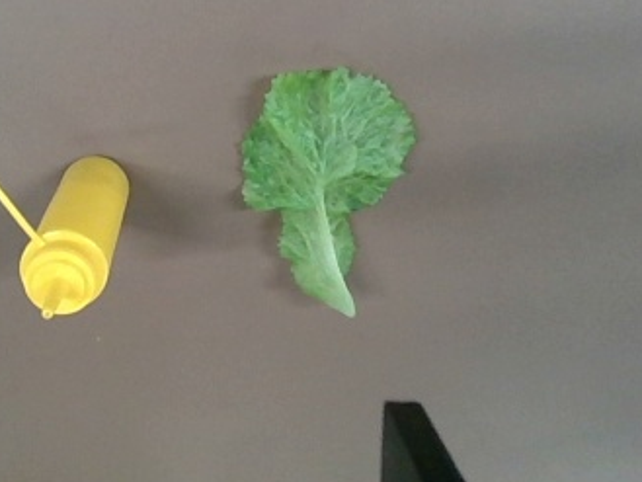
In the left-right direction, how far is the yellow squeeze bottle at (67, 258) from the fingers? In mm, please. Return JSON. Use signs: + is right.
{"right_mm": -65}
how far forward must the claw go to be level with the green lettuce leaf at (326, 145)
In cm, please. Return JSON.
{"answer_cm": 35.2}
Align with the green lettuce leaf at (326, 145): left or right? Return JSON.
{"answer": "right"}
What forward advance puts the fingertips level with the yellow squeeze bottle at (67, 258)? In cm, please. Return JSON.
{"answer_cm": 22.9}
